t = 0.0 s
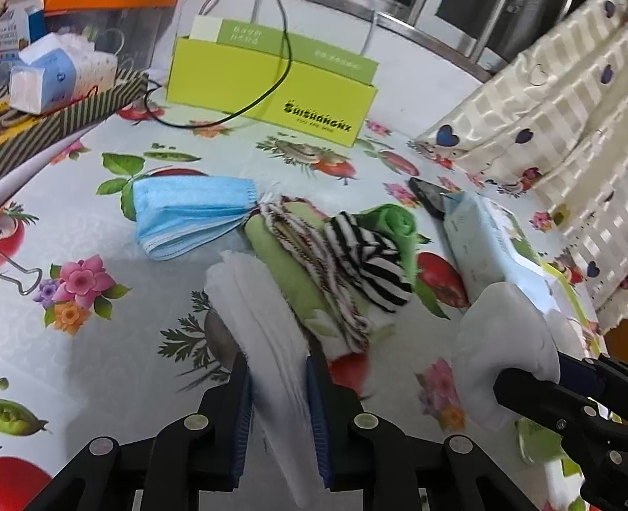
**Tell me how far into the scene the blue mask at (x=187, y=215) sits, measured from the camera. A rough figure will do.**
about 19 centimetres

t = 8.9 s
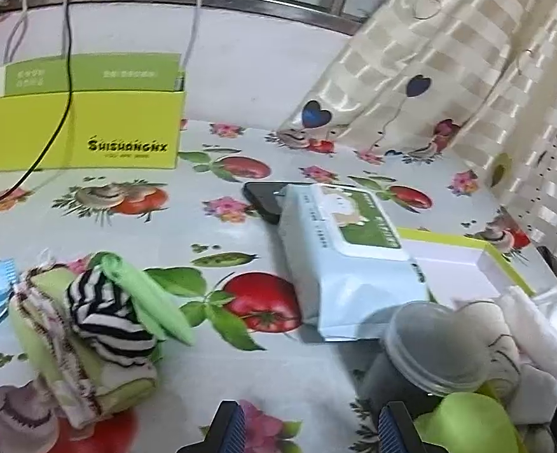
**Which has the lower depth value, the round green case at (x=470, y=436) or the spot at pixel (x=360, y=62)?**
the round green case at (x=470, y=436)

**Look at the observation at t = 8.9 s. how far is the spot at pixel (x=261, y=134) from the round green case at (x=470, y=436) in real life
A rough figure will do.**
about 55 centimetres

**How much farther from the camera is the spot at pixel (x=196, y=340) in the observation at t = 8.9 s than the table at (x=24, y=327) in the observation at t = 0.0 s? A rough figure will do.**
14 centimetres

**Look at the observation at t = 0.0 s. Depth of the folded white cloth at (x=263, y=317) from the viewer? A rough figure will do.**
about 12 centimetres

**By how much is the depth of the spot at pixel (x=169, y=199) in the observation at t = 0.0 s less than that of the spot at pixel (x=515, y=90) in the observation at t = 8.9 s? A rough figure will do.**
43 centimetres

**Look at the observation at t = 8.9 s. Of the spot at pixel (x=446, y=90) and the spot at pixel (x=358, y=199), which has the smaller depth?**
the spot at pixel (x=358, y=199)

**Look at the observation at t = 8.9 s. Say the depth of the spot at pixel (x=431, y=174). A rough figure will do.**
about 62 centimetres

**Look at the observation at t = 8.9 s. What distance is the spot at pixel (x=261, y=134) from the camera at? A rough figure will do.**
about 63 centimetres

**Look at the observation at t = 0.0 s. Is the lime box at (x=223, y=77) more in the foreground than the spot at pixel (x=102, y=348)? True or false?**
false

